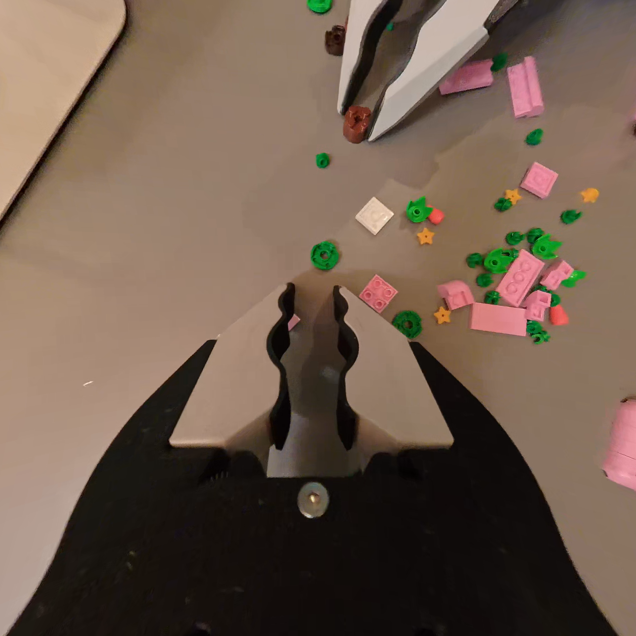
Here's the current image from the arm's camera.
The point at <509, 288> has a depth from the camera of 0.157 metres.
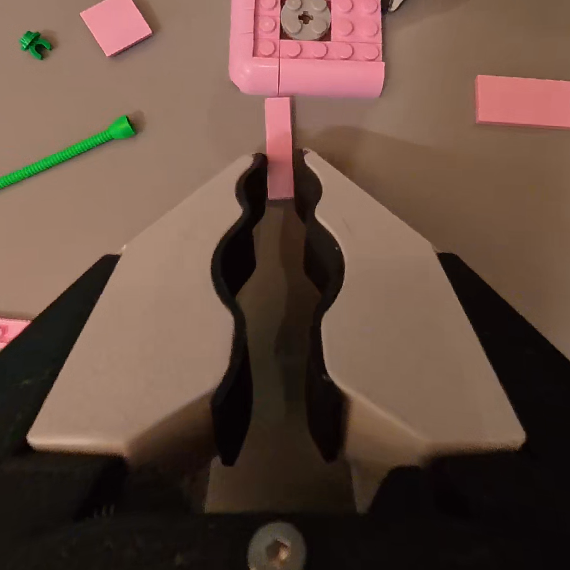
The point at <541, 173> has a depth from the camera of 0.154 metres.
